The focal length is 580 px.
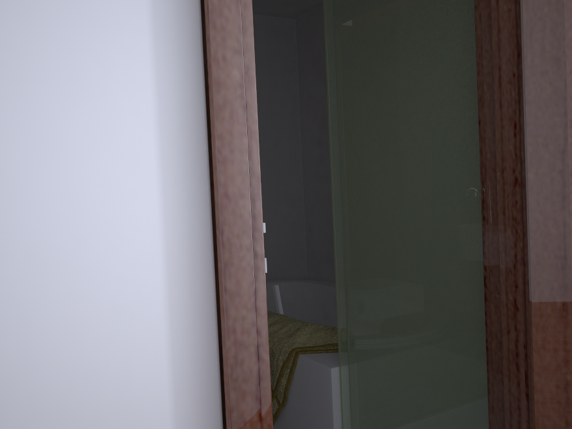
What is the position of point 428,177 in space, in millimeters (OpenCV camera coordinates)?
(436, -112, 1768)

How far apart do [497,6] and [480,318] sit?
2.73 feet

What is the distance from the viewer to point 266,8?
382cm

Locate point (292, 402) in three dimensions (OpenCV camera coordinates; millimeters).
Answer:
(26, 795, 2461)

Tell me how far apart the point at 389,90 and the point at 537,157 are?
0.70 metres

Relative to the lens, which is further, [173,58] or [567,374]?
[567,374]

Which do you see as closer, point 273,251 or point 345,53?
point 345,53

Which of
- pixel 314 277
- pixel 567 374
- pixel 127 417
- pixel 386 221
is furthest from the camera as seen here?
pixel 314 277

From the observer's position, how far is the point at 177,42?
929mm

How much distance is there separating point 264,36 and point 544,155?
3.03 m

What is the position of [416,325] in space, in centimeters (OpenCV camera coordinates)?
(42, 35, 186)

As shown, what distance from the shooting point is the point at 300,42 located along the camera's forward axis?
13.4 feet

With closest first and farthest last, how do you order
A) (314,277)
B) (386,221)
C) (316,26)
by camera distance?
(386,221), (316,26), (314,277)

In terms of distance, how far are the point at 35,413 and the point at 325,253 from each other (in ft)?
10.6

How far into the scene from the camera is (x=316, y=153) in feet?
13.2

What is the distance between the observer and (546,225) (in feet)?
4.23

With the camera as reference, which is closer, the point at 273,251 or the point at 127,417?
the point at 127,417

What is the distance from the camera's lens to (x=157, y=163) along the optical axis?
36.1 inches

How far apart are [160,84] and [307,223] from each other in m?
3.31

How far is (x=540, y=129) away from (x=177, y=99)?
2.68 ft

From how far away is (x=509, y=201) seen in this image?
137cm

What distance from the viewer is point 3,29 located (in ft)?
2.61

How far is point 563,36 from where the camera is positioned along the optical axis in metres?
1.24
